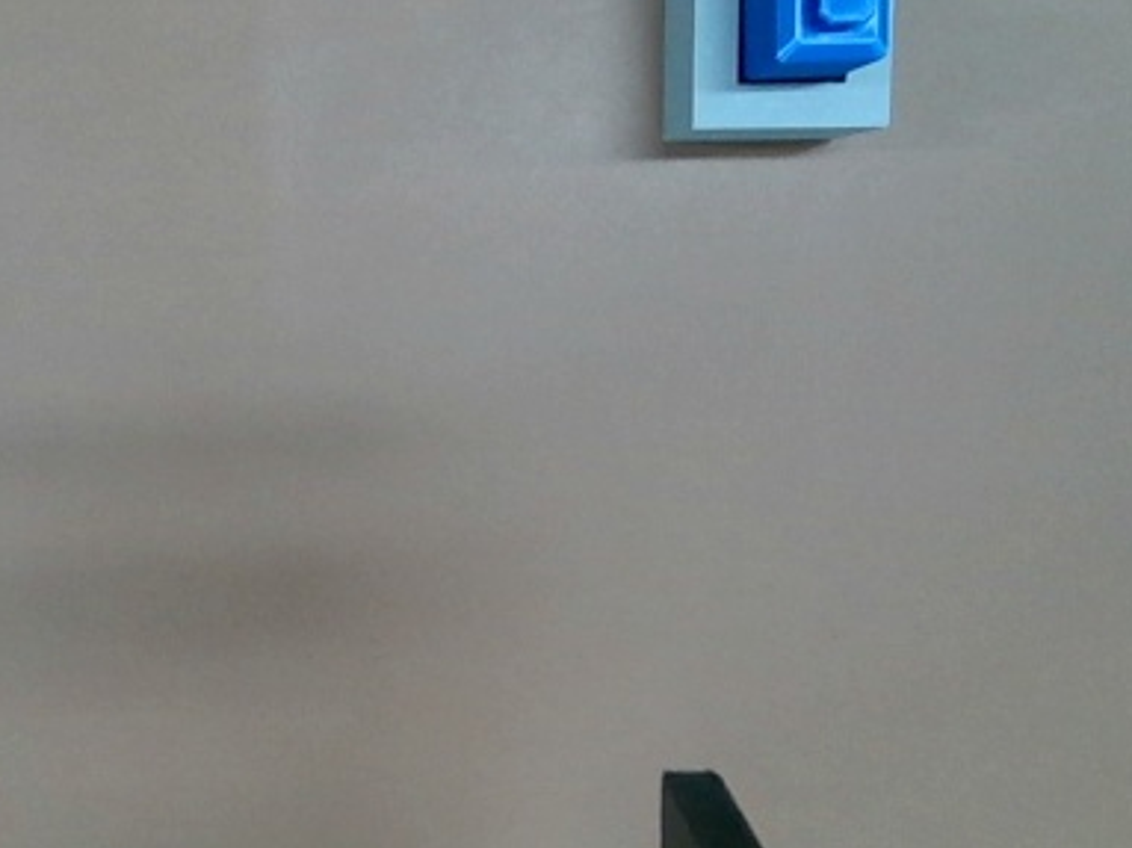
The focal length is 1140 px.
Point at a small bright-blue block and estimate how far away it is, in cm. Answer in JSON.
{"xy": [817, 22], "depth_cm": 46.4}
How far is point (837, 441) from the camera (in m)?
0.62
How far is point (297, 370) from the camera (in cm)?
63.1
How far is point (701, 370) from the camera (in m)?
0.62
